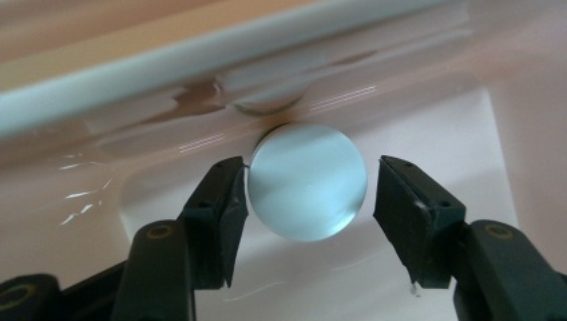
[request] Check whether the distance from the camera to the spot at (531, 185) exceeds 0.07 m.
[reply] yes
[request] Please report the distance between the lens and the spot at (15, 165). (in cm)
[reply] 13.6 cm or so.
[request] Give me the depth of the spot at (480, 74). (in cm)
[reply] About 15.1 cm from the camera.
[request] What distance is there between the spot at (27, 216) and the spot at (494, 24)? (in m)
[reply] About 0.243 m.
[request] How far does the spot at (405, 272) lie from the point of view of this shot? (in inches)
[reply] Close to 6.4 in.
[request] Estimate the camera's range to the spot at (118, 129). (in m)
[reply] Looks like 0.133 m.
